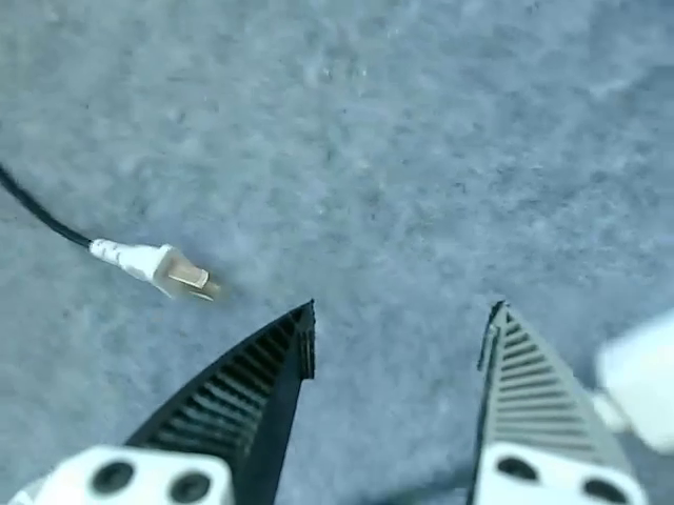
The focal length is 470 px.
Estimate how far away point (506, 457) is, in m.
0.076
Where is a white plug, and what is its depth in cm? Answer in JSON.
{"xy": [162, 267], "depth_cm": 16.1}
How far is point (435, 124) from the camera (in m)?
0.143
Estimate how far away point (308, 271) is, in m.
0.167
